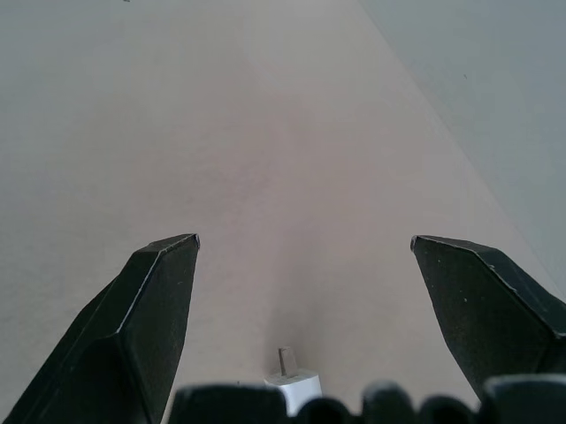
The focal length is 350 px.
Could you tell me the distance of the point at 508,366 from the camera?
65 millimetres

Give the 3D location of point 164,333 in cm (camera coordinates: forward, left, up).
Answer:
(7.3, 2.4, -2.6)

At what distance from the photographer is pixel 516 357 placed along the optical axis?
0.208 ft

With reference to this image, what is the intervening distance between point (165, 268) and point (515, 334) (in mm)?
70

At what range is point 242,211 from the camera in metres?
0.229

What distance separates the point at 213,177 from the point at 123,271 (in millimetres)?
170

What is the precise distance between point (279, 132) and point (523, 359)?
0.745 ft

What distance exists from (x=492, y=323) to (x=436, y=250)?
0.99 inches

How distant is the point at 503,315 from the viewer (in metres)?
0.066

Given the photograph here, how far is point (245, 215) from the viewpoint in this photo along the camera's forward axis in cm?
22.8

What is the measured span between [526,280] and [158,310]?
7.3 cm

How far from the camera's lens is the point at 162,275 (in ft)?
0.243

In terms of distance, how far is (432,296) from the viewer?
0.094 meters

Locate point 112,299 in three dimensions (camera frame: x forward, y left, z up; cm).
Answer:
(6.4, 3.0, -1.6)

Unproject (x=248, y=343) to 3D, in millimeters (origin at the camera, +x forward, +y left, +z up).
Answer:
(185, 16, -70)

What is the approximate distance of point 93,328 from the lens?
5.9 cm

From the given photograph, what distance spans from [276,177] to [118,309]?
192 millimetres

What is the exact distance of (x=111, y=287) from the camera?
0.066 meters
